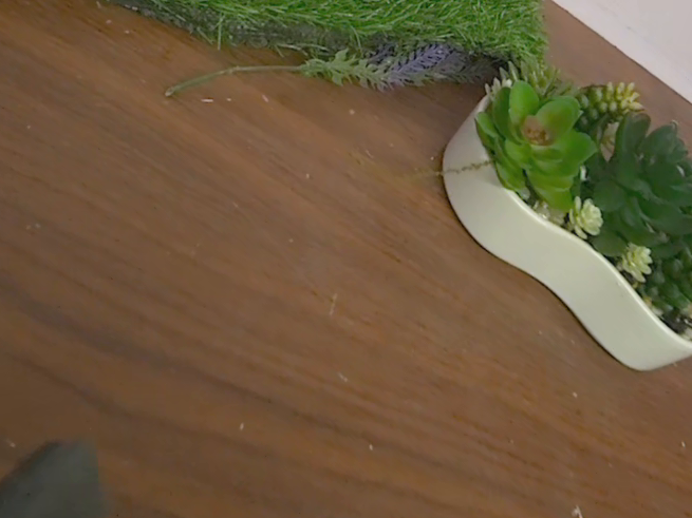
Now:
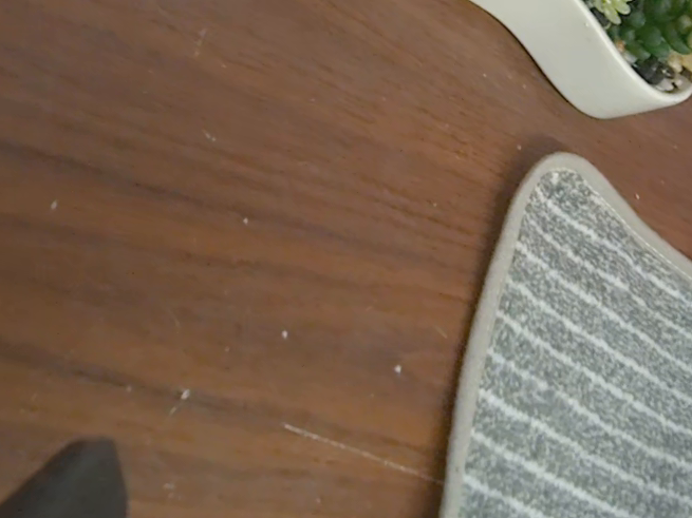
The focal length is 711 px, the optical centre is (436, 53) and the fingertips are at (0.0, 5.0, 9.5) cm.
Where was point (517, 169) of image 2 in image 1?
[574, 414]
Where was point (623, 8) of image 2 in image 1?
[646, 269]
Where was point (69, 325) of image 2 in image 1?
out of view
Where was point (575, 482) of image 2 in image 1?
out of view
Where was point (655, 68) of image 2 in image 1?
[679, 319]
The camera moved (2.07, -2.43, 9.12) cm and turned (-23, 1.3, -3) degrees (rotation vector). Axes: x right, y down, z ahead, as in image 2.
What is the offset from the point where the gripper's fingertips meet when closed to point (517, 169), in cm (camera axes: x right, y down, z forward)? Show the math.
In image 1: (574, 414)
Lens distortion: small, but non-square pixels can throw off triangulation
Depth by eye: about 27.7 cm
Right of the camera: about 3.1 cm
Down from the camera: about 4.2 cm
From the fingertips = (right, down, depth) - fingertips = (3.1, 4.2, 27.7) - (0.0, 5.0, 9.5) = (3.1, -0.8, 18.2) cm
Between the fingers? no
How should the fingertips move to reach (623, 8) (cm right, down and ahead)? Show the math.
In image 1: (646, 269)
Lens distortion: small, but non-square pixels can throw off triangulation
Depth by eye: about 26.5 cm
Right of the camera = (x - centre x) * depth / focal length = (623 - 436) * 26.5 / 711 = 7.0 cm
Down from the camera = (y - centre y) * depth / focal length = (8 - 53) * 26.5 / 711 = -1.7 cm
From the fingertips = (right, down, depth) - fingertips = (7.0, -1.7, 26.5) - (0.0, 5.0, 9.5) = (7.0, -6.7, 17.0) cm
Between the fingers? no
